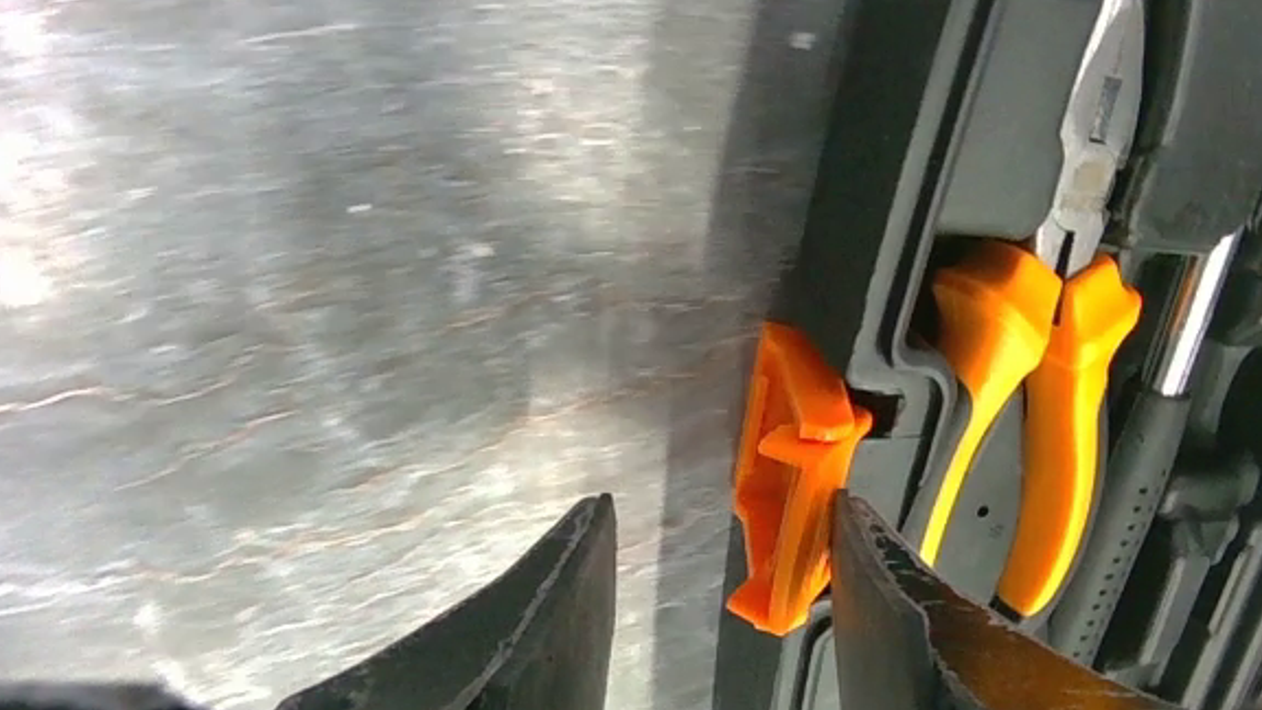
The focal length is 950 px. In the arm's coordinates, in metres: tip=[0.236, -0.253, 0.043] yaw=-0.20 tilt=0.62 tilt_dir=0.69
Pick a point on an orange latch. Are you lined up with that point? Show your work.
Orange latch: at (805, 424)
Spot straight below the gripper: (646, 434)
Gap right in the image ≈ 0.016 m
Gap up in the image ≈ 0.013 m
Image right, in the arm's axes = (cos(yaw), sin(yaw)) = (cos(-0.20), sin(-0.20)) = (0.980, -0.199)
Image up, in the arm's axes = (-sin(yaw), cos(yaw)) = (0.199, 0.980)
Move = gap right × image right + gap up × image up = 0.016 × (0.980, -0.199) + 0.013 × (0.199, 0.980) = (0.018, 0.010) m
Target = tip + move = (0.236, -0.253) + (0.018, 0.010) = (0.254, -0.243) m
Distance to move = √(0.018² + 0.010²) = 0.021 m
Lined up (within 0.02 m)? 0.021 ≥ 0.02, so no
